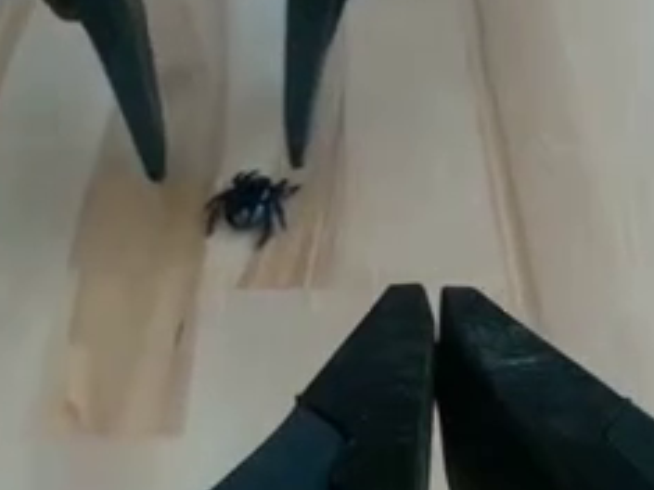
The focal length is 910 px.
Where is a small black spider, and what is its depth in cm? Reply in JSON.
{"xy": [249, 204], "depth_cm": 29.6}
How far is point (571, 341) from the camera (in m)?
0.259
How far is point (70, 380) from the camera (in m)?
0.251
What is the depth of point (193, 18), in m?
0.372
